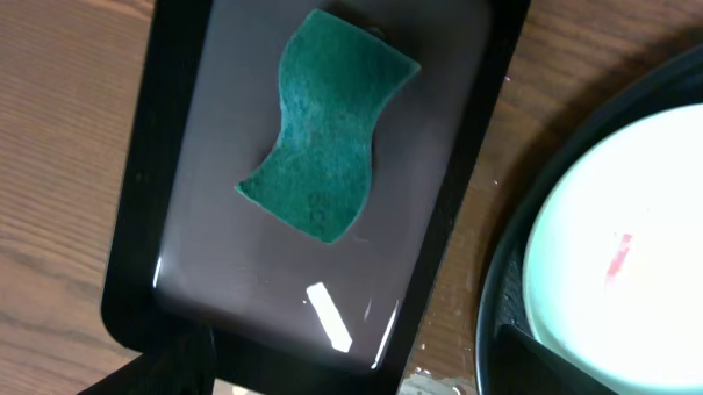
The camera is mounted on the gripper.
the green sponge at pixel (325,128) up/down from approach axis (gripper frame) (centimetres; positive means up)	2.1
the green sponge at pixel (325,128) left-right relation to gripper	left
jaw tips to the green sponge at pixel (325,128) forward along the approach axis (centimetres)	13.7
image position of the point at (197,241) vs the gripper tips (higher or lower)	higher
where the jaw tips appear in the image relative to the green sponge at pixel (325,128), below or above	below
